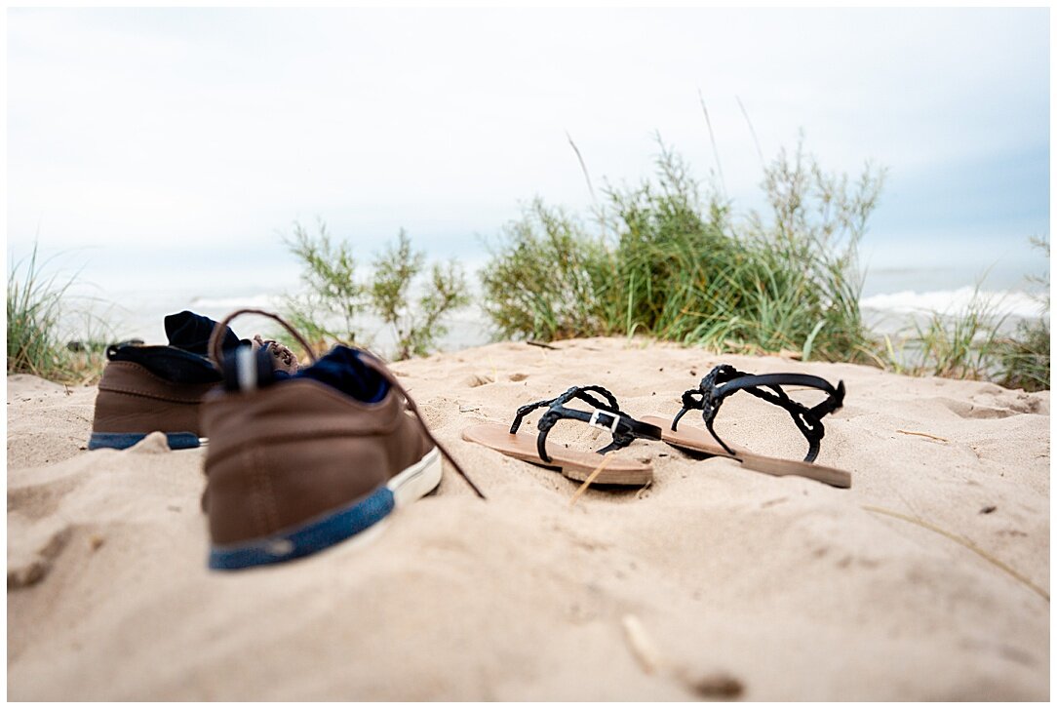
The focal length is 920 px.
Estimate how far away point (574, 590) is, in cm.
61.6
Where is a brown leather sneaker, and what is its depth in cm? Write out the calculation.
Pixel: (310, 454)
Edge pixels: (202, 501), (415, 413)
Apparent size = sqrt((415 - 202)^2 + (501 - 413)^2) = 230 px
Physical size ≈ 16.0 cm
Distance from the camera = focal length * physical size / apparent size = 920 * 16.0 / 230 = 64.0 cm
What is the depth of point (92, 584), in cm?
63.7
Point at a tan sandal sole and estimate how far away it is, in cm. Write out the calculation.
Pixel: (747, 458)
Edge pixels: (642, 420), (851, 484)
Apparent size = sqrt((851 - 642)^2 + (484 - 420)^2) = 219 px
Physical size ≈ 20.7 cm
Distance from the camera = focal length * physical size / apparent size = 920 * 20.7 / 219 = 87.0 cm
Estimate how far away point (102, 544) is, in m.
0.672
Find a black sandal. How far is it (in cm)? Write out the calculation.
Pixel: (769, 394)
Edge pixels: (645, 417), (825, 430)
Apparent size = sqrt((825 - 645)^2 + (430 - 417)^2) = 180 px
Physical size ≈ 18.3 cm
Distance from the camera = focal length * physical size / apparent size = 920 * 18.3 / 180 = 93.5 cm
